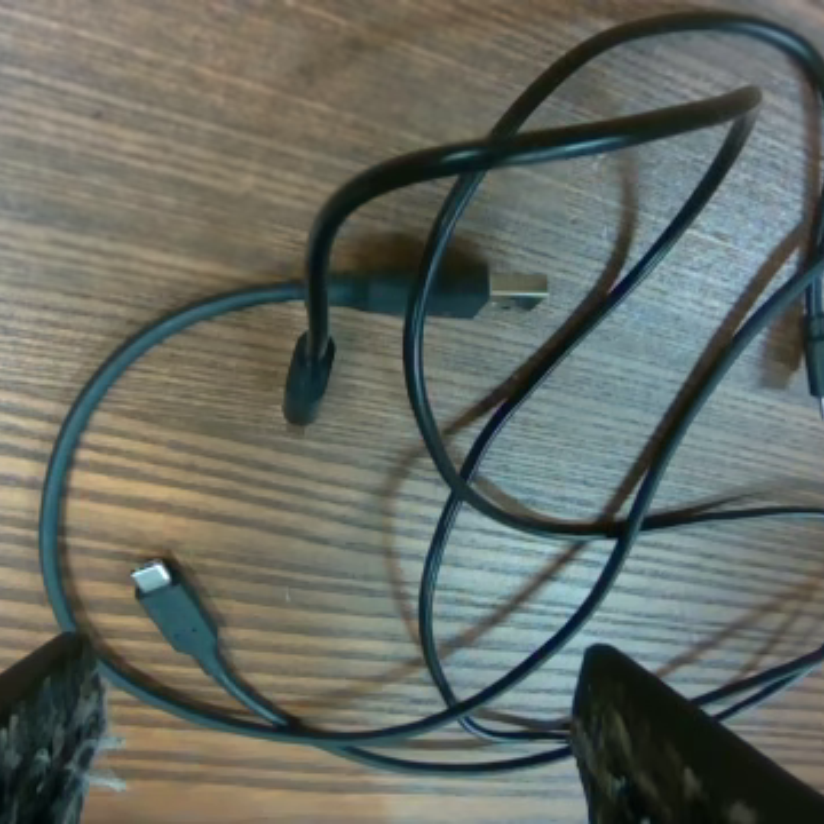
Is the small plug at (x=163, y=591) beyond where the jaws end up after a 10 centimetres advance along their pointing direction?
no
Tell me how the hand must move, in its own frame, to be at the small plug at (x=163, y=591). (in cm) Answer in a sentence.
The TCP reaches the small plug at (x=163, y=591) after a tool-frame translation of 4 centimetres left, 5 centimetres down and 7 centimetres forward.
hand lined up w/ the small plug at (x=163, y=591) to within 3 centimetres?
no
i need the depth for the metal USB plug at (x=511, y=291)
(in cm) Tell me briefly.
17 centimetres from the camera.
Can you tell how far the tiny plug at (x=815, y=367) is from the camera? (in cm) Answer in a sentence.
The tiny plug at (x=815, y=367) sits about 19 centimetres away.
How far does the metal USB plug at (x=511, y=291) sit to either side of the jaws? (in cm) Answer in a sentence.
It comes to 4 centimetres right.
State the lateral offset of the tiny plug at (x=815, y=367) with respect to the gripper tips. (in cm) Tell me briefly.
About 12 centimetres right.
